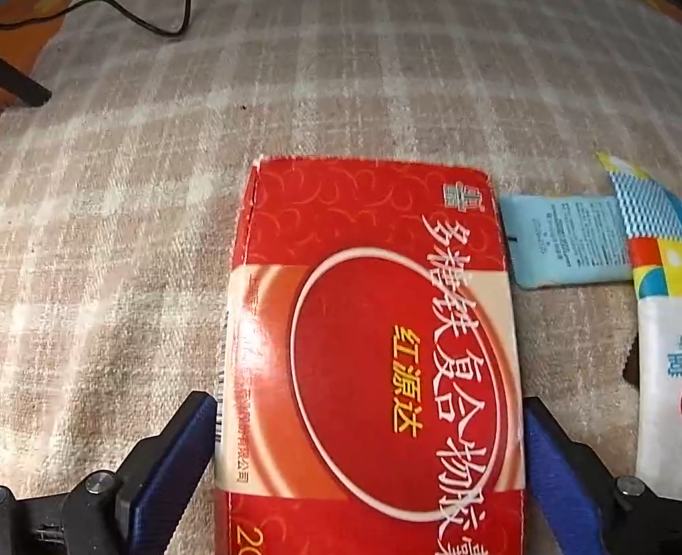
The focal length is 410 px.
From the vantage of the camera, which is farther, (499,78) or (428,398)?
(499,78)

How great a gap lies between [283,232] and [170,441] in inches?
2.50

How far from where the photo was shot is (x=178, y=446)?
86mm

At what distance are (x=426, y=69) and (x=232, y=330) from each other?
147mm

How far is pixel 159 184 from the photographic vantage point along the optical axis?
0.480 ft

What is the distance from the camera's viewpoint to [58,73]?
18.2 centimetres

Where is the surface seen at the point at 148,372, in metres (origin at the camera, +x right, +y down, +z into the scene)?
(-0.061, 0.030, 0.118)

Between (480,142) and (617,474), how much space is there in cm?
13.7

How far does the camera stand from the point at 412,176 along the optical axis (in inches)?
4.82

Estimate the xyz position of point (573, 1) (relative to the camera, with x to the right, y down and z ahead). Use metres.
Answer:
(0.171, -0.210, 0.219)

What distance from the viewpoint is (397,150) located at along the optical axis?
0.152m

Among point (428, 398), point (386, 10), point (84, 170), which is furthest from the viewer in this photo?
point (386, 10)

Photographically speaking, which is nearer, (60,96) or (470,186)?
(470,186)

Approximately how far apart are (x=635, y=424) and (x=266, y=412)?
12.4 cm

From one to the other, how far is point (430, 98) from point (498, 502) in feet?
0.511

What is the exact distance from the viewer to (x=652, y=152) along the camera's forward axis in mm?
161

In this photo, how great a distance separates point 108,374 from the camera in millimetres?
117

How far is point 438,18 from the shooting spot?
19.2 centimetres

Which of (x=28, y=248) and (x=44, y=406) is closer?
(x=44, y=406)

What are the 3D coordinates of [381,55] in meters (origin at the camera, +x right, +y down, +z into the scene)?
(0.018, -0.106, 0.176)

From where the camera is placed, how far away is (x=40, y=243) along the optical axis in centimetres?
13.7

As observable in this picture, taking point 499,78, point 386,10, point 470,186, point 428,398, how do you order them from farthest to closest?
point 386,10 > point 499,78 > point 470,186 > point 428,398

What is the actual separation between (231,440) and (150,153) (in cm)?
12.1
